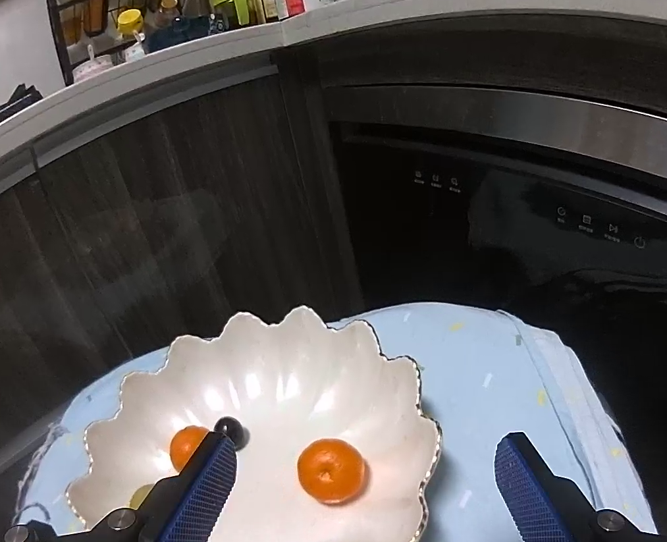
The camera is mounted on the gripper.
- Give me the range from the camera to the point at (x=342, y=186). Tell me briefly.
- About 62.6 cm.
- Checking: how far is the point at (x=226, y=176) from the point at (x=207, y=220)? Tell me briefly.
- Roughly 6.8 cm in a straight line.
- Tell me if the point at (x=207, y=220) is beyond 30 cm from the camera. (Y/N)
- Y.
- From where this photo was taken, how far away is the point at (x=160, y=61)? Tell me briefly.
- The depth is 43.0 cm.
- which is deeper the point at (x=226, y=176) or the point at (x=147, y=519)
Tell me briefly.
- The point at (x=226, y=176).
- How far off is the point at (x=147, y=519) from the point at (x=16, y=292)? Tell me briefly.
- 51.7 cm
